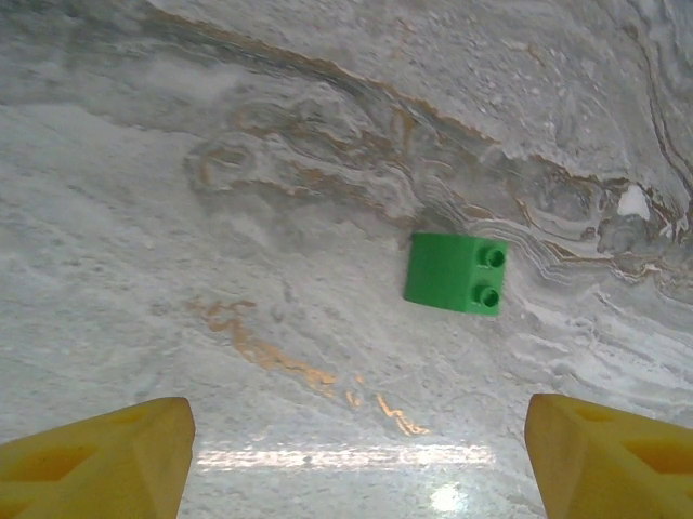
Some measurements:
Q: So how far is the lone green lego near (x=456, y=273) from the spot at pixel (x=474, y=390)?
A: around 69 mm
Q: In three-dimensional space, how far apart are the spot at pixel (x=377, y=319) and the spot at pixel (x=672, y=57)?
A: around 217 mm
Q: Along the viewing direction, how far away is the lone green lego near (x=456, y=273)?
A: around 176 mm
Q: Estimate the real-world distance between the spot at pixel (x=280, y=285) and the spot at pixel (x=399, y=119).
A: around 92 mm
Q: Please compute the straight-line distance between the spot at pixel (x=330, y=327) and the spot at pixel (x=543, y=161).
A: around 134 mm
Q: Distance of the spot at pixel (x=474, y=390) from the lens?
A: around 208 mm
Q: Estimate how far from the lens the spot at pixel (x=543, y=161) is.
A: around 212 mm
